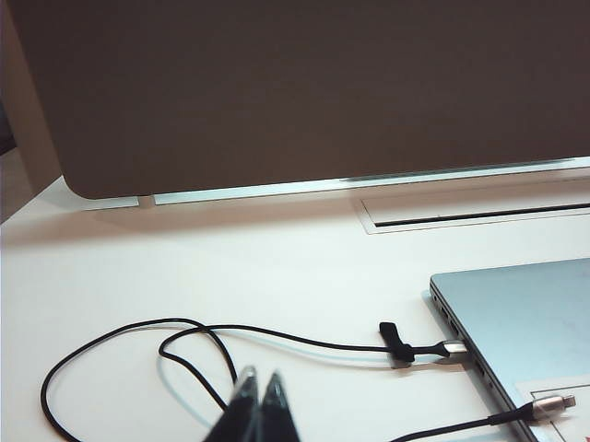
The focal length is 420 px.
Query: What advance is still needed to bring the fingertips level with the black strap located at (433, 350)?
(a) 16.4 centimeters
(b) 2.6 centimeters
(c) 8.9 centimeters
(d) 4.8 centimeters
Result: a
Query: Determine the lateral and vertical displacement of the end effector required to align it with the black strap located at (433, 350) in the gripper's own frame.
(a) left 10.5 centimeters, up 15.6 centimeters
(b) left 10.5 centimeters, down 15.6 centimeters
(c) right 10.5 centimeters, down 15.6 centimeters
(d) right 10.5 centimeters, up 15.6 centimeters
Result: c
